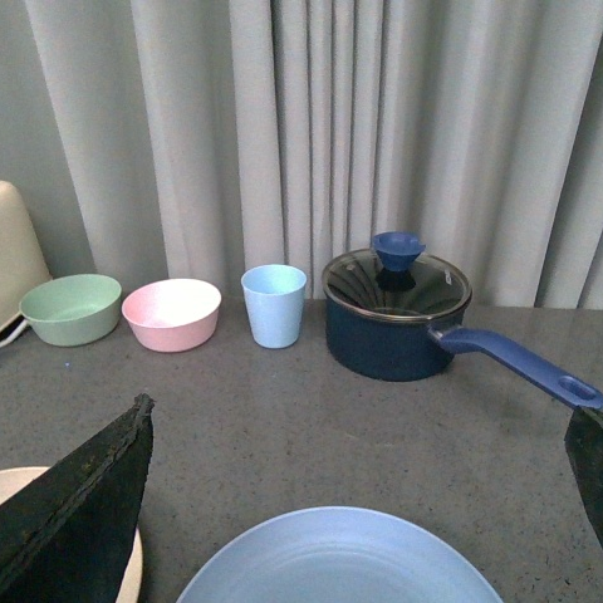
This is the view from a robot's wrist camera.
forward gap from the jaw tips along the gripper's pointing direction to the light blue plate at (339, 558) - 5.7in
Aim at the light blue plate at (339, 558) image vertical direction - down
